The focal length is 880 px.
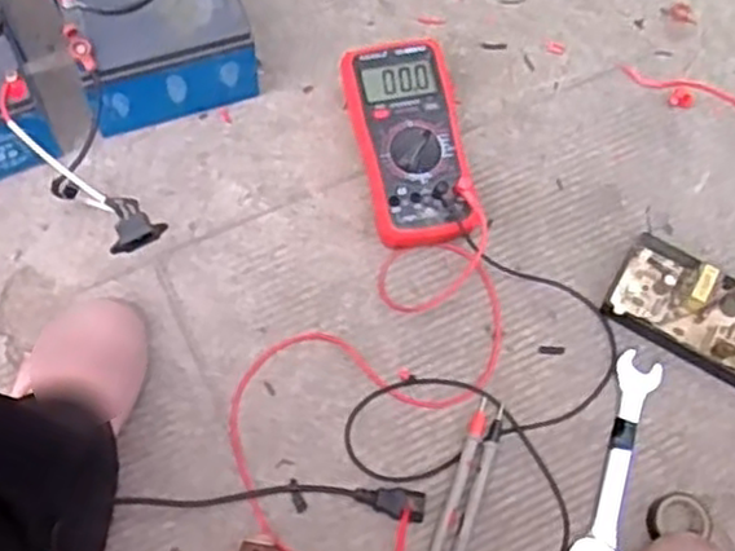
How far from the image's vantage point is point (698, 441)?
2.380 feet

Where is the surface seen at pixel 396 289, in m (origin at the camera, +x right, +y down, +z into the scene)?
(0.025, 0.012, 0.760)

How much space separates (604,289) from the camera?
2.511 feet

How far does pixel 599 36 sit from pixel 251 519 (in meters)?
0.564

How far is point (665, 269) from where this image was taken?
2.493 ft

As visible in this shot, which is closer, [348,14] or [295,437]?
[295,437]

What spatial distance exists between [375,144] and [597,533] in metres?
0.363

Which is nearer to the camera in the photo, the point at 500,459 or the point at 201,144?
the point at 500,459

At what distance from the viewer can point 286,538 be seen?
0.680 meters

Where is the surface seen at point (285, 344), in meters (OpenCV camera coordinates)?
(-0.069, 0.058, 0.739)

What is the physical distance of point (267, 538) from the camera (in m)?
0.672

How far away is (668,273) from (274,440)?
0.359m

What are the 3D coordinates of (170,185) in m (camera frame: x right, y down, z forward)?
(-0.178, -0.081, 0.786)

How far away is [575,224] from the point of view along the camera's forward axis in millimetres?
794

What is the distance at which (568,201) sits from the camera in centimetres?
80.2

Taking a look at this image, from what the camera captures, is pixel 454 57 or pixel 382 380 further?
pixel 454 57

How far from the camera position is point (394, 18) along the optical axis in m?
0.860

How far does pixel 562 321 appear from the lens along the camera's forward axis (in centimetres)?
75.7

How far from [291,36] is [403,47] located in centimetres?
12.5

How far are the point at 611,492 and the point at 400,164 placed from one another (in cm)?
31.8

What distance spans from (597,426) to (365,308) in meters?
0.212
